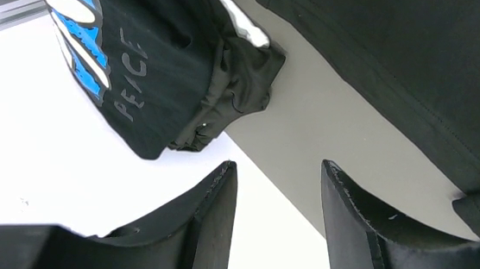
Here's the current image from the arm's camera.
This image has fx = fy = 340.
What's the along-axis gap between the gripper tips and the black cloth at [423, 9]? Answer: That'd be 8.4 centimeters.
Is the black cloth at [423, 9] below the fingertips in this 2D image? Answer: No.
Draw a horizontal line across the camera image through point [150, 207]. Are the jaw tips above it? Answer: Yes.
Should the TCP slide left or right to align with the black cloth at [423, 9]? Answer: Right, no doubt.
